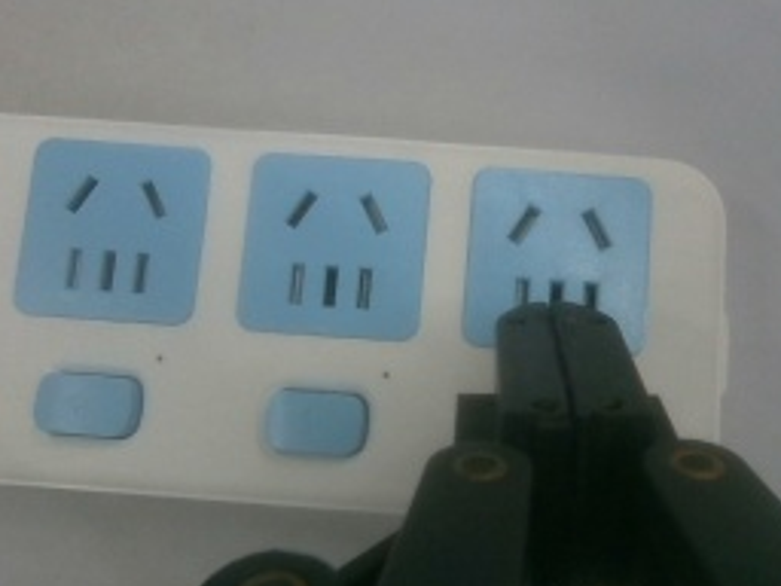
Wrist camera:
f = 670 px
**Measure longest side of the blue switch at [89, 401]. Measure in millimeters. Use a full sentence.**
At its longest, the blue switch at [89, 401] measures roughly 19mm.

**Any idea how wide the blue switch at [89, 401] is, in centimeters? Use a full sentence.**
To grasp the blue switch at [89, 401], the gripper must open about 1.2cm.

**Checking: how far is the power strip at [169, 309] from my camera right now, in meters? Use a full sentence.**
Along the camera's viewing axis, the power strip at [169, 309] is 0.123m out.

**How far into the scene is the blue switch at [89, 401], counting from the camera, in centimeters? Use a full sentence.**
The blue switch at [89, 401] sits 12.0cm from the camera.

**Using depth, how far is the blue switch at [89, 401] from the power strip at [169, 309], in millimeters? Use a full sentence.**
The Euclidean distance from the blue switch at [89, 401] to the power strip at [169, 309] measures 21mm.

